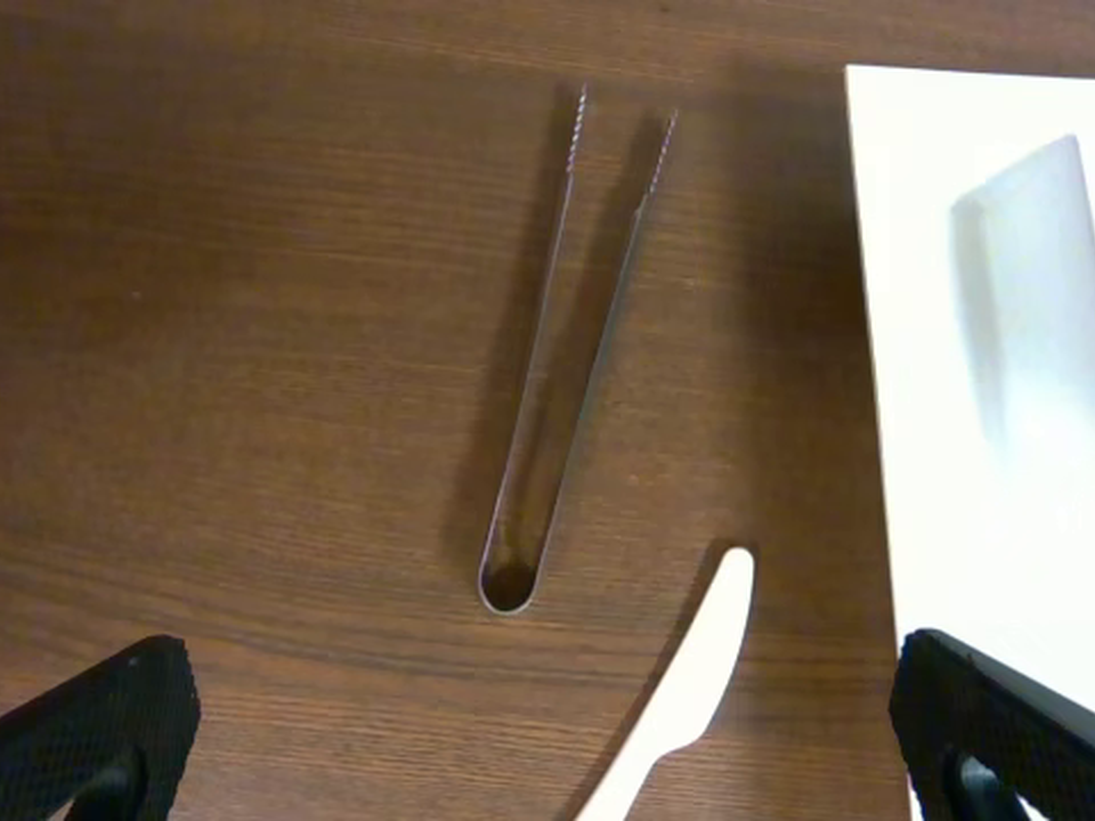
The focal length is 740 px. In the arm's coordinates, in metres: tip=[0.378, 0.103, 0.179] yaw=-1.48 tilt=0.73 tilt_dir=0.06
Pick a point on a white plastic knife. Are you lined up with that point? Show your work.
White plastic knife: at (685, 694)
Where the gripper would land, going straight down: (533, 638)
Offset right in the picture ≈ 0.057 m
Offset up in the picture ≈ -0.020 m
Picture right, in the arm's axes = (cos(yaw), sin(yaw)) = (cos(-1.48), sin(-1.48)) = (0.091, -0.996)
Picture up, in the arm's axes = (-sin(yaw), cos(yaw)) = (0.996, 0.091)
Move = offset right × picture right + offset up × picture up = 0.057 × (0.091, -0.996) + (-0.020) × (0.996, 0.091) = (-0.015, -0.059) m
New position = tip + move = (0.378, 0.103) + (-0.015, -0.059) = (0.363, 0.044) m
Distance to move = √((-0.015)² + (-0.059)²) = 0.061 m
Lined up (within 0.02 m)? 0.061 ≥ 0.02, so no
